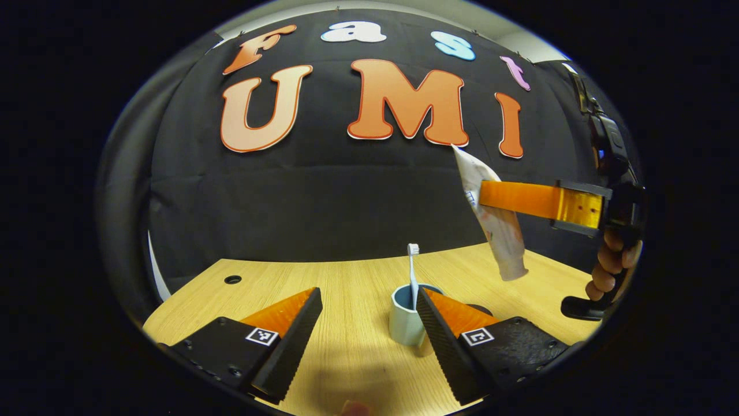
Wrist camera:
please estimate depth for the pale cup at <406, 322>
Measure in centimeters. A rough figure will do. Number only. 23
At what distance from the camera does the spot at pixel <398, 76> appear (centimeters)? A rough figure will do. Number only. 43
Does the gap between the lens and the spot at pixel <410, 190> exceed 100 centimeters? no
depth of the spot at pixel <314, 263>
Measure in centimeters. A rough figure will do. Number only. 57
